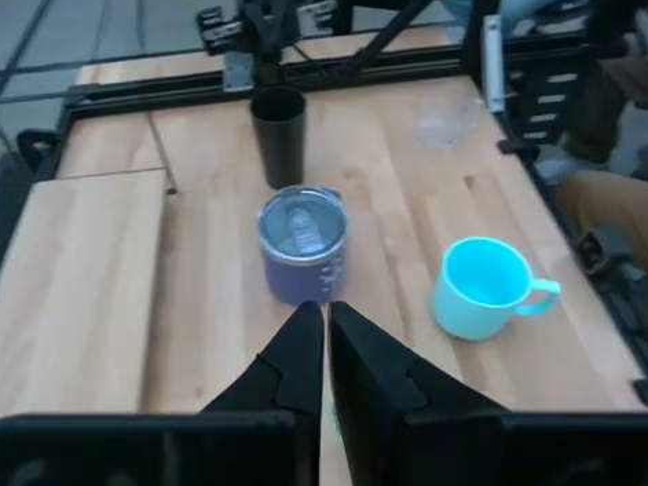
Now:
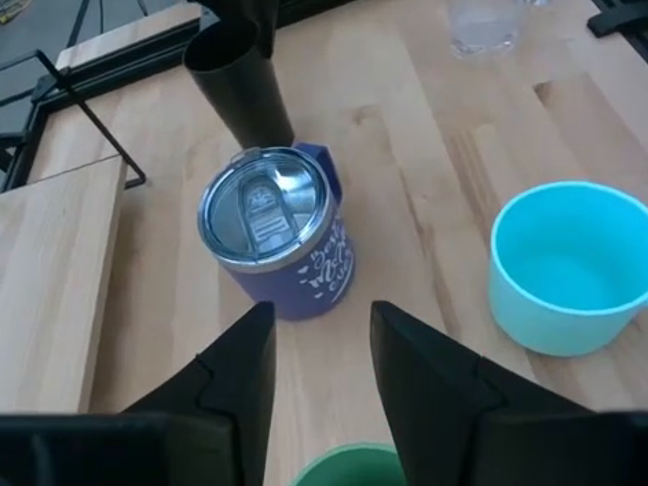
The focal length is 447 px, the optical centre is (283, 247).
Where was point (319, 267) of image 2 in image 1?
[334, 269]
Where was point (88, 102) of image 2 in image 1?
[116, 117]
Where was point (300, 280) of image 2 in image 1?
[320, 276]
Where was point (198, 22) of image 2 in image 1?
[221, 75]
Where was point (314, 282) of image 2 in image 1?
[326, 279]
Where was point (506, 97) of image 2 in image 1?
[446, 180]
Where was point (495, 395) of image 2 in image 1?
on the gripper
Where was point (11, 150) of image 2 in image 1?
[39, 144]
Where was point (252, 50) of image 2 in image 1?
[300, 113]
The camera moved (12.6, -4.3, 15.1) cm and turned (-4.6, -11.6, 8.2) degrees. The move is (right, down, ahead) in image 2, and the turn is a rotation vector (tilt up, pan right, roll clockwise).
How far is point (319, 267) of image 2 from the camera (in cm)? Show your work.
In image 1: (334, 269)
Lens distortion: small
Without the rotation = (334, 269) rotated by (4.6, 11.6, -8.2) degrees = (429, 219)
Disparity in x = 429 - 319 = 110 px
Pixels from centre = 429 - 283 = 146 px
Depth = (focal length × move right - pixels from centre × move ahead) / disparity = (447 × 12.6 - 146 × 15.1) / 110 = (5632.2 - 2204.6) / 110 = 3427.6 / 110 = 31.2 cm
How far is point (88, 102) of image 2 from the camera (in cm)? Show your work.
In image 1: (116, 117)
Lens distortion: small
Without the rotation = (116, 117) rotated by (4.6, 11.6, -8.2) degrees = (192, 104)
Disparity in x = 192 - 88 = 104 px
Pixels from centre = 192 - 283 = -91 px
Depth = (focal length × move right - pixels from centre × move ahead) / disparity = (447 × 12.6 - (-91) × 15.1) / 104 = (5632.2 - (-1374.1)) / 104 = 7006.3 / 104 = 67.4 cm
